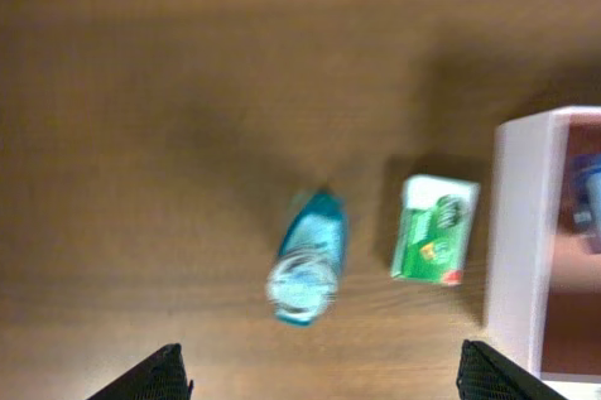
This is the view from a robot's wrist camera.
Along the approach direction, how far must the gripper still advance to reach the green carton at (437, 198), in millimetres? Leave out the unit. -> 244
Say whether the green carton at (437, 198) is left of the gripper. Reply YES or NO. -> NO
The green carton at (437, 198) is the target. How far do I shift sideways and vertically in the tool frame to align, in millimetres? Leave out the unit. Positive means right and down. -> [91, 62]
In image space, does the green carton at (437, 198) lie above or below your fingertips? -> above
